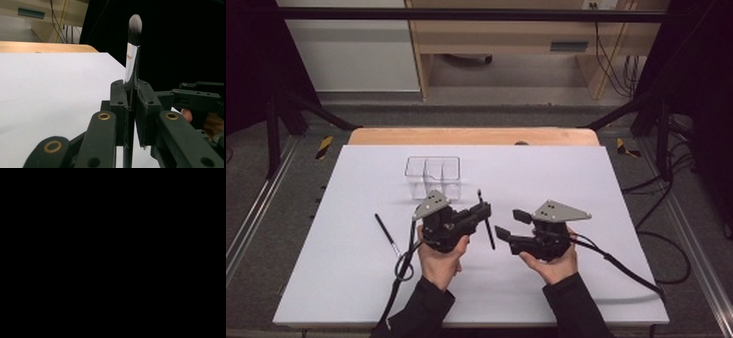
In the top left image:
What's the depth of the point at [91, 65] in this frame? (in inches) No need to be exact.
19 inches from the camera.
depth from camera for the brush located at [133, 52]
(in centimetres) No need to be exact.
Roughly 9 centimetres.
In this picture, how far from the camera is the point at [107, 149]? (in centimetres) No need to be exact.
5 centimetres, roughly.
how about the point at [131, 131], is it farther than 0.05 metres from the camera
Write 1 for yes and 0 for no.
1
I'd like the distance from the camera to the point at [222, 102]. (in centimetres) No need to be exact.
16 centimetres, roughly.
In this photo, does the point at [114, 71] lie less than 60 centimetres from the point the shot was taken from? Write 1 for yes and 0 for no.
1
